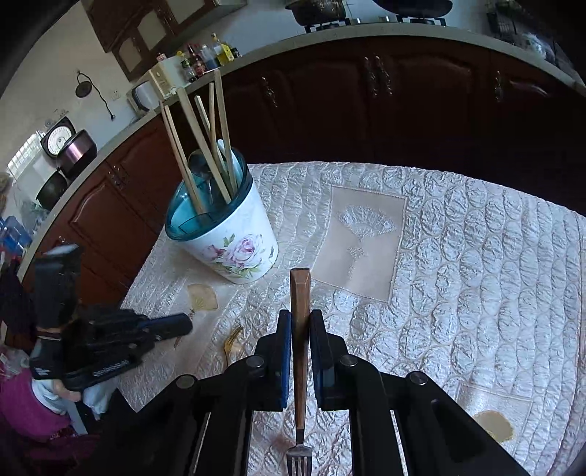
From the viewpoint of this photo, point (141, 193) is 1017 mm away.
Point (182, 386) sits 65 mm from the camera.
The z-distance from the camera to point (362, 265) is 250 mm.
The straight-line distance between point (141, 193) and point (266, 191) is 1092 mm.
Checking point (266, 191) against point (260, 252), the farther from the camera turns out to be point (266, 191).
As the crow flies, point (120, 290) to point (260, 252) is 1219 mm.
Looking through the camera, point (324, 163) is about 304 mm away.
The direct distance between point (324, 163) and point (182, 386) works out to 313 mm.
